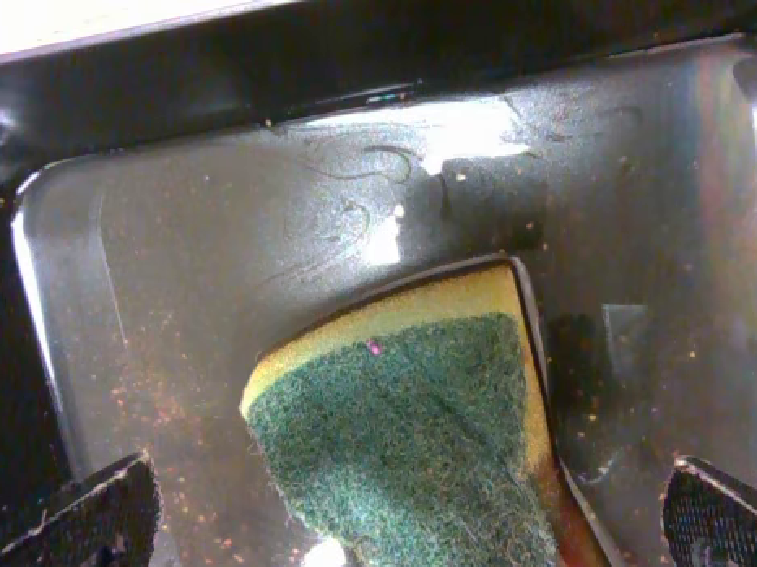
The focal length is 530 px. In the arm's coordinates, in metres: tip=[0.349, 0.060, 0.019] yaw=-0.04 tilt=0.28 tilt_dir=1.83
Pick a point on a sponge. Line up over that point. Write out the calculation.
Sponge: pixel (393, 405)
Going straight down, the gripper lands at: (408, 483)
Gap right in the picture ≈ -0.003 m
Gap up in the picture ≈ 0.015 m
Picture right, in the arm's axes = (cos(yaw), sin(yaw)) = (cos(-0.04), sin(-0.04)) = (0.999, -0.040)
Picture up, in the arm's axes = (-sin(yaw), cos(yaw)) = (0.040, 0.999)
Move = gap right × picture right + gap up × picture up = -0.003 × (0.999, -0.040) + 0.015 × (0.040, 0.999) = (-0.002, 0.015) m
Target = tip + move = (0.349, 0.060) + (-0.002, 0.015) = (0.347, 0.075) m
Distance to move = √((-0.002)² + 0.015²) = 0.015 m
Already lined up (within 0.02 m)? 0.015 < 0.02, so yes
